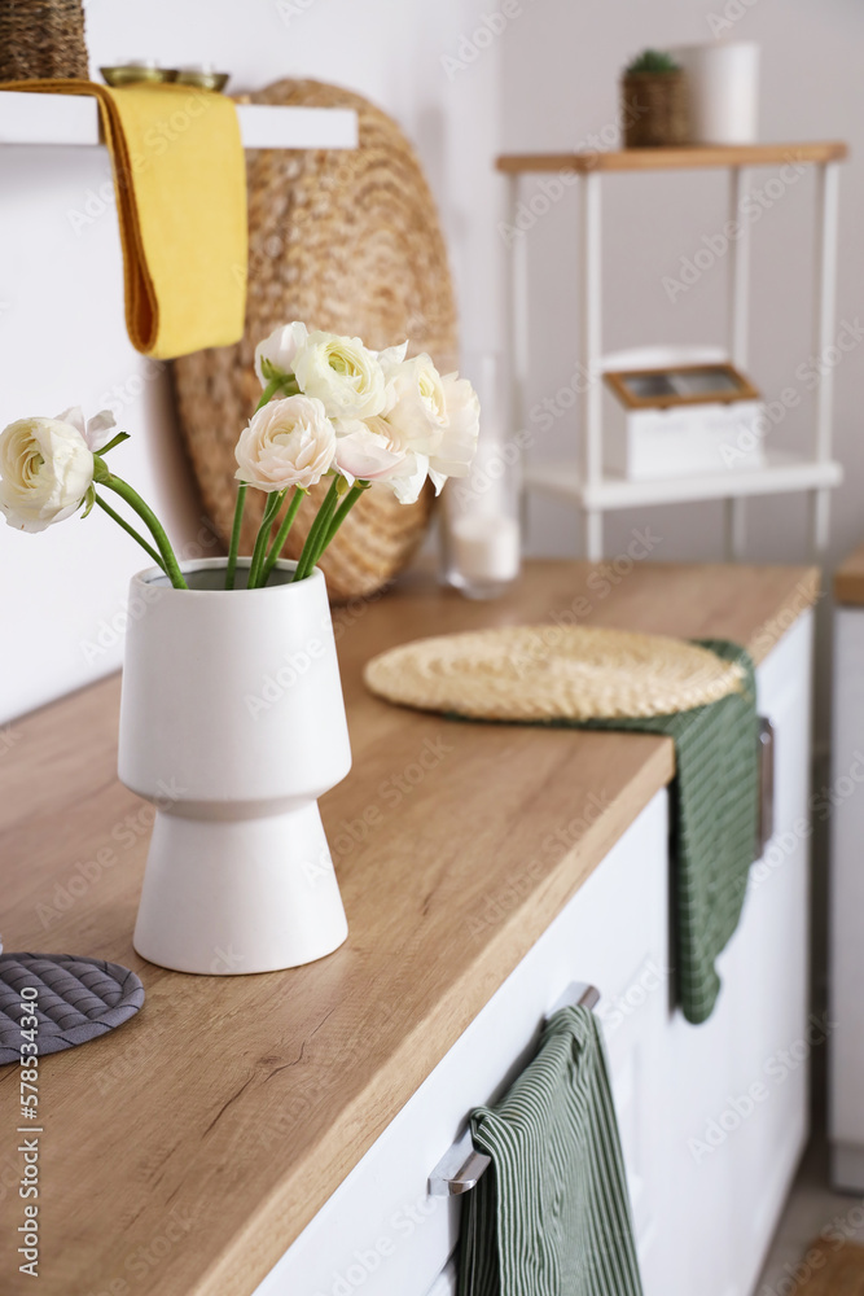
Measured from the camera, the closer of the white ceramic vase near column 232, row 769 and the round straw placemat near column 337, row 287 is the white ceramic vase.
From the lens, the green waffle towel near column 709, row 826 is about one hundred eighty-two centimetres away.
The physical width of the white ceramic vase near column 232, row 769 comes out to fourteen centimetres.
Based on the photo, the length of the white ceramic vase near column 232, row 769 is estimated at twenty-six centimetres.
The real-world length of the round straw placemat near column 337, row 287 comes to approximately forty-two centimetres.
